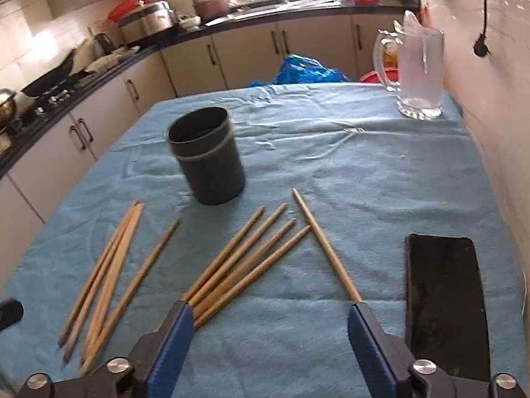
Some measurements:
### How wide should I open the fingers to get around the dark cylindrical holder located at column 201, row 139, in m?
approximately 0.069 m

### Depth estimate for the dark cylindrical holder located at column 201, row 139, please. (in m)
approximately 0.303 m

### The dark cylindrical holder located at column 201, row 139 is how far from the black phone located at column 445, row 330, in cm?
approximately 29.9 cm

